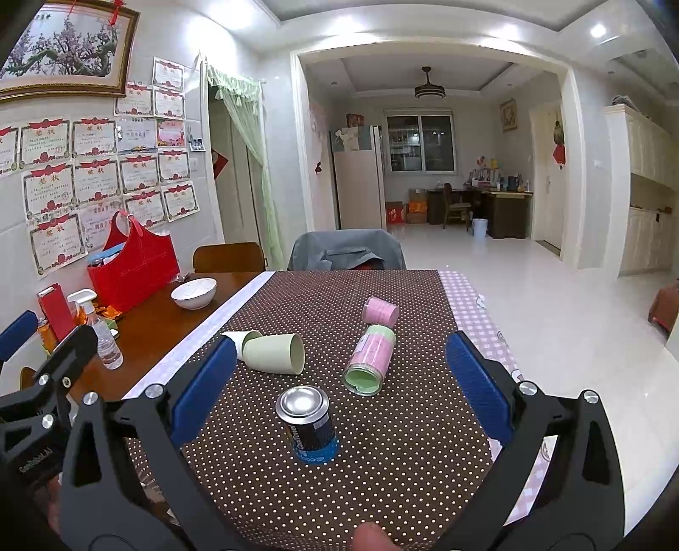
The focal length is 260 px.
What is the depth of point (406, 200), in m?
4.97
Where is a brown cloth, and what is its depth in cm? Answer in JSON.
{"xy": [382, 466], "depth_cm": 26.8}
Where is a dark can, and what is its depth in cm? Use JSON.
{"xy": [309, 424], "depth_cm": 24.9}
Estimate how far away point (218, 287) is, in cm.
90.9
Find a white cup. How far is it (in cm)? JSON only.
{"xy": [240, 338], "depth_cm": 48.0}
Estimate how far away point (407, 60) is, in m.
2.75
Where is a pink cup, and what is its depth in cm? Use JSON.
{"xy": [381, 310], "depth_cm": 57.4}
